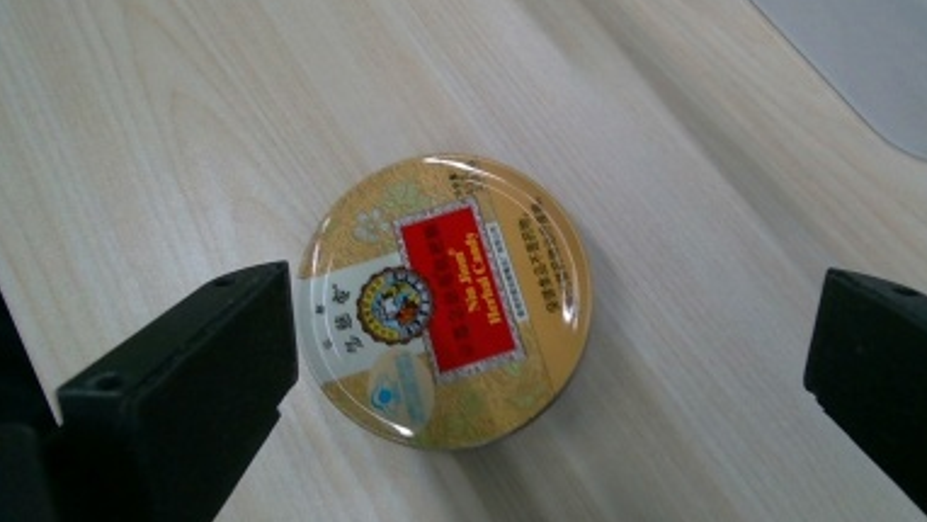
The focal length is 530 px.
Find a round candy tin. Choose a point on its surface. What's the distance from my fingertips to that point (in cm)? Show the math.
Where the fingertips would meet: at (537, 280), depth ≈ 11.2 cm
Round candy tin: at (445, 297), depth ≈ 12.0 cm
Ahead = object depth - fingertip depth = 12.0 - 11.2 = 0.8 cm
Right of the fingertips ≈ -2.0 cm
Down from the fingertips ≈ 0.4 cm
Distance = √(ahead² + right² + down²) = √(0.8² + (-2.0)² + 0.4²) = 2.2 cm
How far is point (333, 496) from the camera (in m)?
0.132
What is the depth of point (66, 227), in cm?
15.2
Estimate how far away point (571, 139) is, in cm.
15.6
